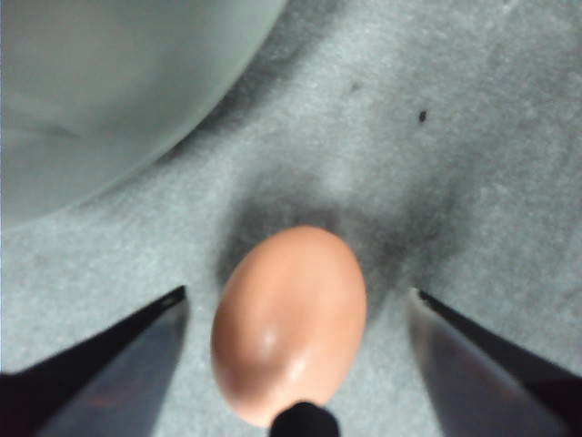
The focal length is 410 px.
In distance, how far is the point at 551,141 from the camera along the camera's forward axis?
13.3cm

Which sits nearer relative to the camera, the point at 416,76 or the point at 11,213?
the point at 11,213

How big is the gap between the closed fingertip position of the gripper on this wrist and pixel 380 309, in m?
0.030

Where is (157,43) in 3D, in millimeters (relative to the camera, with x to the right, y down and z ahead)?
(-44, -54, 129)

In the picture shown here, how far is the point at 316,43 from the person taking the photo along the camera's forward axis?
0.458 feet

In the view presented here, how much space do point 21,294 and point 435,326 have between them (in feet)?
0.486

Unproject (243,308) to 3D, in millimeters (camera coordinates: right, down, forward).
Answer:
(-15, 25, 113)

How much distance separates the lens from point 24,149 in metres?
0.122

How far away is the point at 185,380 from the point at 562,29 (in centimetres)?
17.5

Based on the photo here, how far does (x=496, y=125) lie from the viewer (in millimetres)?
135

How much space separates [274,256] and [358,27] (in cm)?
8.3

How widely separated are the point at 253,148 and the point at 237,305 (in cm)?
5.7

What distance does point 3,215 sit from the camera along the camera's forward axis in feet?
0.362

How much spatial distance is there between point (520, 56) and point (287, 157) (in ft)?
0.270

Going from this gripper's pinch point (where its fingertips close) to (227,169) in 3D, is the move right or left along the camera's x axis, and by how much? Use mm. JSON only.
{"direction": "left", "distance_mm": 25}

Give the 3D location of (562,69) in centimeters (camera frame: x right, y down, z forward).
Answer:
(8.5, -4.7, 13.2)

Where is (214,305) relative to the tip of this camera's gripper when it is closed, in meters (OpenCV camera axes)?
(-0.030, 0.006, 0.014)

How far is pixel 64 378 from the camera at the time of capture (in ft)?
0.245

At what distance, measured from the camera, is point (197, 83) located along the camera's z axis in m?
0.107

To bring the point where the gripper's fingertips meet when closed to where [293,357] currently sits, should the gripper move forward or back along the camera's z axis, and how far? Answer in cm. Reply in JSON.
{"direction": "back", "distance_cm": 2.2}

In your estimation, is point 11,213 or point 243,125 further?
point 243,125

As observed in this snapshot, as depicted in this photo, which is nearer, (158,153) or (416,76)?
(158,153)

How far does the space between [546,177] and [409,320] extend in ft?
0.212

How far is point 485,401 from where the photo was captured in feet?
0.291

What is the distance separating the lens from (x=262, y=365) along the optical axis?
0.112 m
